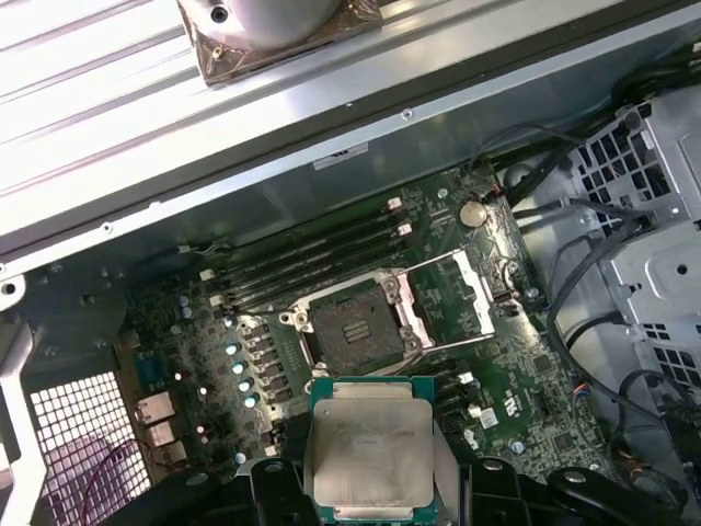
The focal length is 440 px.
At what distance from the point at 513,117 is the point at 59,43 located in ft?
1.267

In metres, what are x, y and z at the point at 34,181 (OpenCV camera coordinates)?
(-0.269, -0.074, 0.368)

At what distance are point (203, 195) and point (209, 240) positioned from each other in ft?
0.412

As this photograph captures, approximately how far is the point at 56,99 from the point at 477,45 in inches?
14.34

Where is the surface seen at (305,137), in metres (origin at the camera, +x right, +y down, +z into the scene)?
(-0.018, -0.056, 0.185)

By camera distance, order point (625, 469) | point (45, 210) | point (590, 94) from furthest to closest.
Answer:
point (45, 210) > point (625, 469) > point (590, 94)

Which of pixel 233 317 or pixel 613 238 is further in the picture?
pixel 233 317

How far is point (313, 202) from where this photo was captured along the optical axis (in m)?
0.295

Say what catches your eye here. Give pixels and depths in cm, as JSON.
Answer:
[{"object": "cpu cover", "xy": [455, 297], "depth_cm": 32.8}]

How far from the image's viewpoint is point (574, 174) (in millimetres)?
343

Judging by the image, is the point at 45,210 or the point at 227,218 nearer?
the point at 227,218

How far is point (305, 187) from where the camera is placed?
256mm

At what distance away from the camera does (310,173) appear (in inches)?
9.30

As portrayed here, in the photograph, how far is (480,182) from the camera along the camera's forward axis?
333mm

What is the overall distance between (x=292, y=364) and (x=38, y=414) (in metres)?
0.158

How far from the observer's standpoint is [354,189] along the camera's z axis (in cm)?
30.4

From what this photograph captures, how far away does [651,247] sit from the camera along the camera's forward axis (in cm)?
24.6

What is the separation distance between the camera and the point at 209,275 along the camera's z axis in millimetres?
316
